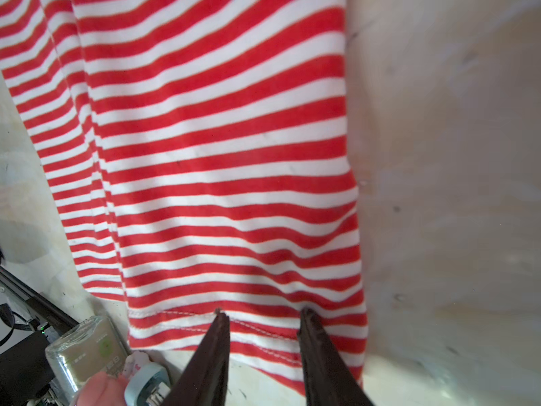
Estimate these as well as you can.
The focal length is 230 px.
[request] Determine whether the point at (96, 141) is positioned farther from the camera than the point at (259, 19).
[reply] yes
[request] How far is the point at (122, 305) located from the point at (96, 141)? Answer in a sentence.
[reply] The actual distance between the point at (122, 305) and the point at (96, 141) is close to 149mm.
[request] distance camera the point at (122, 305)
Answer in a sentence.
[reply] The camera's distance to the point at (122, 305) comes out to 195mm.
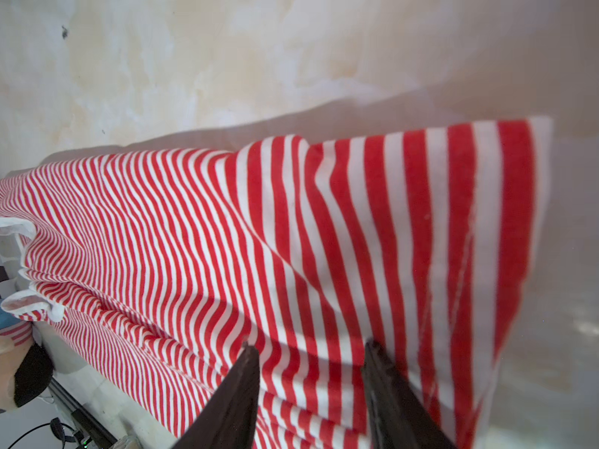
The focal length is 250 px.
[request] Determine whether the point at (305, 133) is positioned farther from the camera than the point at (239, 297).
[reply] no
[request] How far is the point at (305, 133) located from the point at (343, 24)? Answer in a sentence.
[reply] The actual distance between the point at (305, 133) and the point at (343, 24) is close to 32mm.
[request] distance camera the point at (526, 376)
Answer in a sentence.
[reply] The camera's distance to the point at (526, 376) comes out to 71mm.
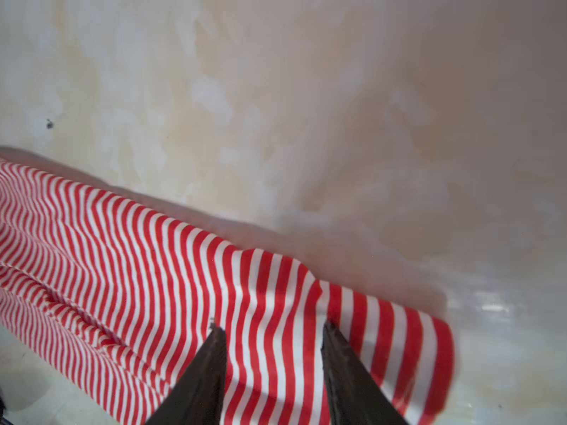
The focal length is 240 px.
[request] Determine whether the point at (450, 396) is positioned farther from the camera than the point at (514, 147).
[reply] yes
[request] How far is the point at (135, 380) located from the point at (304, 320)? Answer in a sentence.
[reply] The actual distance between the point at (135, 380) and the point at (304, 320) is close to 156mm.
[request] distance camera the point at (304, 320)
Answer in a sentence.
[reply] The camera's distance to the point at (304, 320) comes out to 110mm.
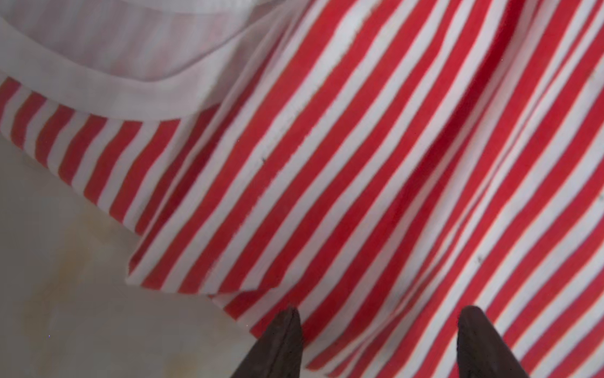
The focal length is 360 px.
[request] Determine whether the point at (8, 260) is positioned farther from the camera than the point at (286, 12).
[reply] yes
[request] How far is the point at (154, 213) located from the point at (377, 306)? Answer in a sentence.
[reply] The actual distance between the point at (154, 213) and the point at (377, 306) is close to 76mm.
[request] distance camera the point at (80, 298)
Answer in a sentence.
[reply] The camera's distance to the point at (80, 298) comes out to 150mm.
